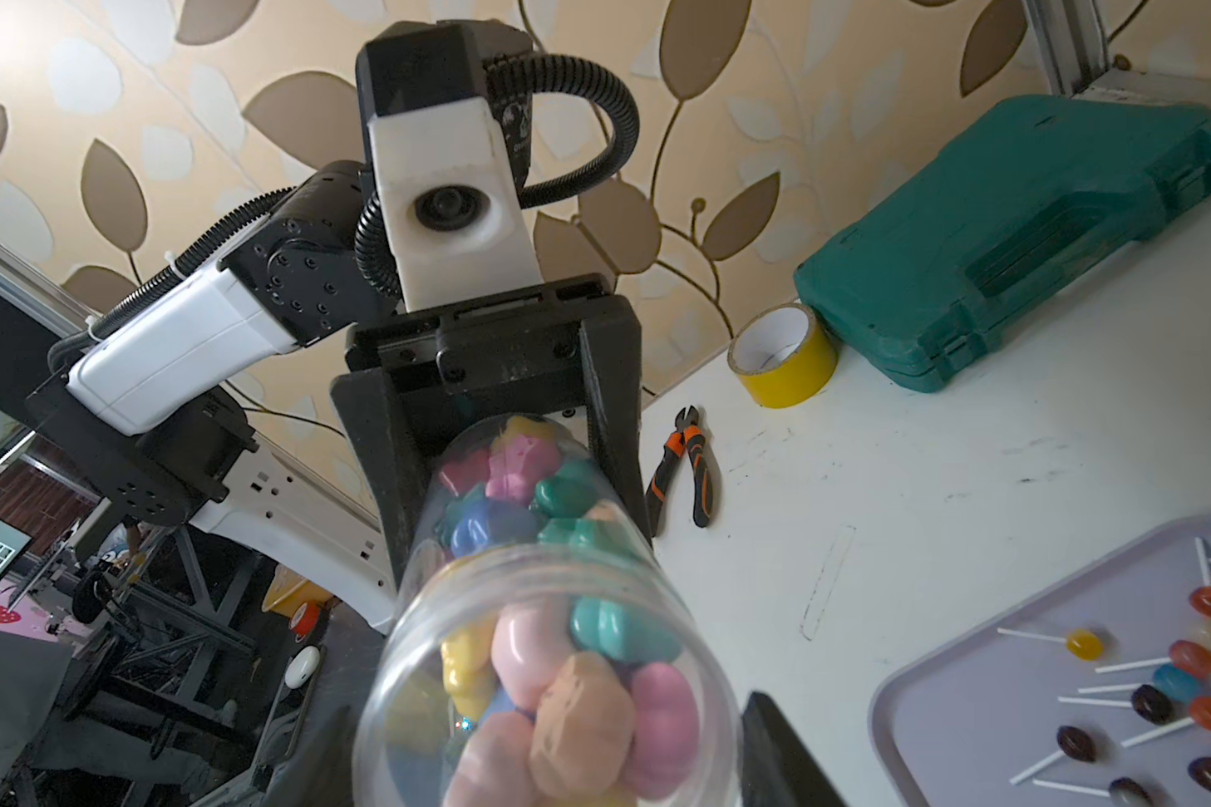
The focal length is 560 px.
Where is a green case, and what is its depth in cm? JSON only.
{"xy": [1061, 178], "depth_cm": 41.6}
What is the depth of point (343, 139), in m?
0.616
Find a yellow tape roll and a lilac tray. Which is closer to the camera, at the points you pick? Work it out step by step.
Yellow tape roll: pixel (790, 348), depth ≈ 55.9 cm
Lilac tray: pixel (967, 715), depth ≈ 31.2 cm
Depths: 31.2 < 55.9
Closer to the camera: lilac tray
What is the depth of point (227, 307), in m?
0.299
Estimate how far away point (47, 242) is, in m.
0.688
